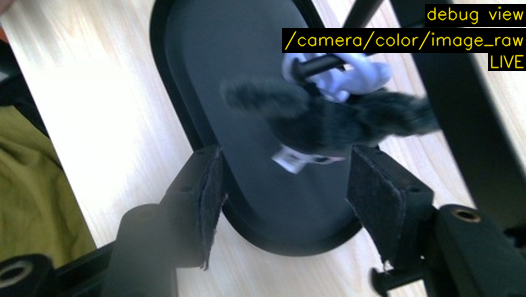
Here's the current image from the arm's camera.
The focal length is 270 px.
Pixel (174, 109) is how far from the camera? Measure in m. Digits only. 0.280
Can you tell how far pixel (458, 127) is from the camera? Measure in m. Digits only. 0.083
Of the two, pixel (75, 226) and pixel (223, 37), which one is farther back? pixel (75, 226)
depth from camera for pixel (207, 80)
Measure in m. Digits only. 0.275
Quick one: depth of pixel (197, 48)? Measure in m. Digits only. 0.275
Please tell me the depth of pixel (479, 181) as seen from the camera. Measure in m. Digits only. 0.076
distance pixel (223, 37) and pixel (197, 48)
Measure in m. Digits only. 0.027
